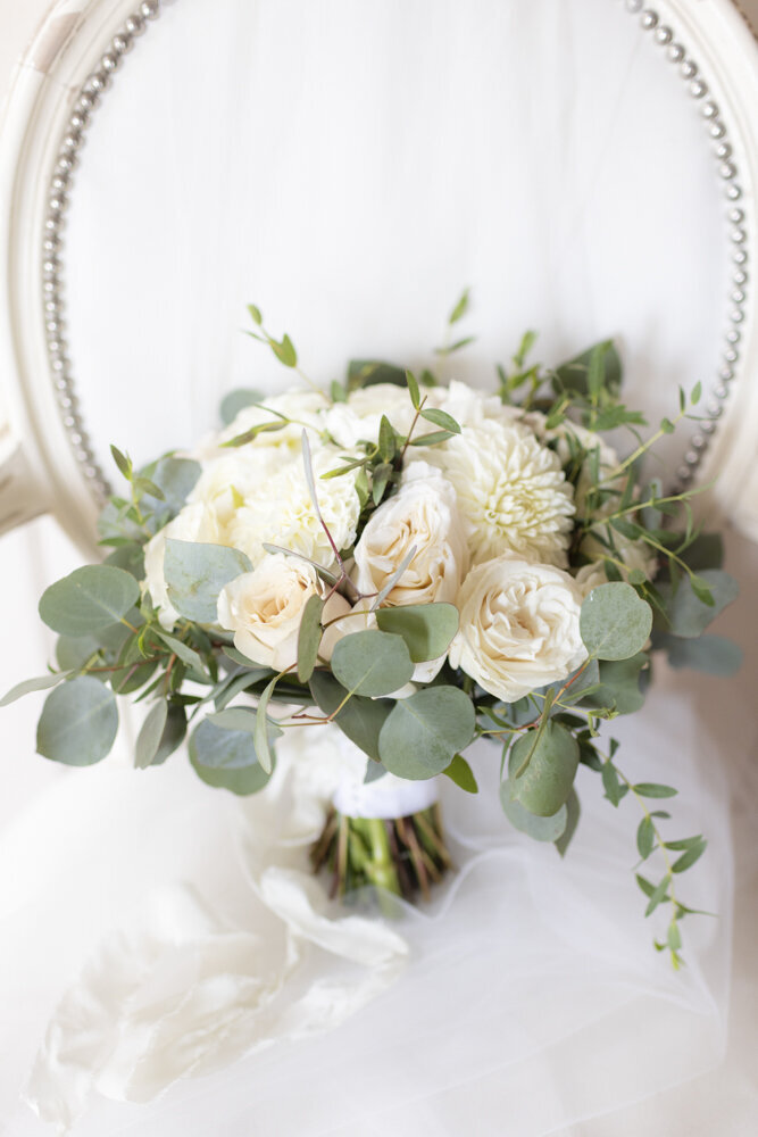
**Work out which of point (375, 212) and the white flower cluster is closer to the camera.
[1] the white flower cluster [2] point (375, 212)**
1

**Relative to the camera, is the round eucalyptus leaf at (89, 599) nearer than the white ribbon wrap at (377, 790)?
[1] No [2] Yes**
2

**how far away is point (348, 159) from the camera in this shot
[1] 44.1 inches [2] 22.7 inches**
2

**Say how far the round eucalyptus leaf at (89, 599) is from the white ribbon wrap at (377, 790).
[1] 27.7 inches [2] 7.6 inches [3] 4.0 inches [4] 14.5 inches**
2

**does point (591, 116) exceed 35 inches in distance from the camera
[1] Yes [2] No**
2

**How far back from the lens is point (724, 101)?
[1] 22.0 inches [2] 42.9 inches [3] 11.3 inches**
1

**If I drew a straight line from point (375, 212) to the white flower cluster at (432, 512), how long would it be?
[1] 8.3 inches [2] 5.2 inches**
1

